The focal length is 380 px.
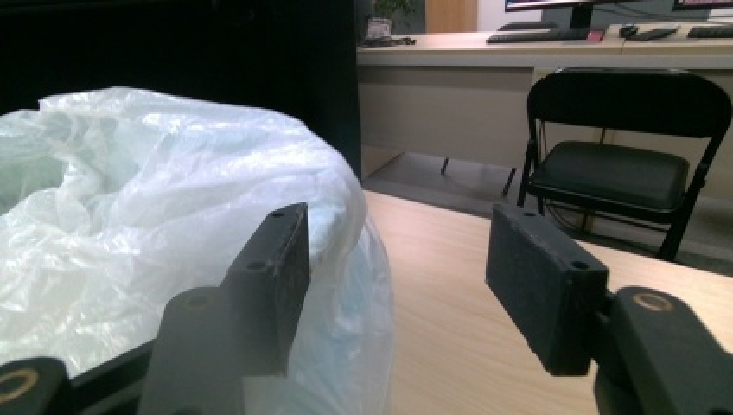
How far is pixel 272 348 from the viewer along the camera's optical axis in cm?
7.4

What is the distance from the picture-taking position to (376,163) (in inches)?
91.91

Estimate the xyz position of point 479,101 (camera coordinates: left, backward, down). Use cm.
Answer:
(-48.8, -160.8, -45.4)

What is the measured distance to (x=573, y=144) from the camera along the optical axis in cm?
135.1

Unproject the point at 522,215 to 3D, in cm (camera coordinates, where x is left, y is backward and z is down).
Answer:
(-3.9, -9.4, 0.2)

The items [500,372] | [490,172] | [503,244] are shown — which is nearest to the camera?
[503,244]

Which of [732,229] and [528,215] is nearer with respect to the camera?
[528,215]

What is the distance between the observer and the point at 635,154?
124.1cm

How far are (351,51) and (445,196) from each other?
2.932 ft

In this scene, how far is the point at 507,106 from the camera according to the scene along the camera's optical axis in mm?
1558

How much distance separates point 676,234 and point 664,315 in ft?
4.088

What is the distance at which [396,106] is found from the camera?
1.834 meters

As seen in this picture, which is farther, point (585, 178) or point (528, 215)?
point (585, 178)

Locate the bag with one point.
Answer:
[130,215]

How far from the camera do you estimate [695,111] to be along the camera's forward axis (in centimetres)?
85.9

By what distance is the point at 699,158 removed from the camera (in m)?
1.238

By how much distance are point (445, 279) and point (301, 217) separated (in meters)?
0.416

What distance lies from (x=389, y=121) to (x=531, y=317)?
1876 millimetres
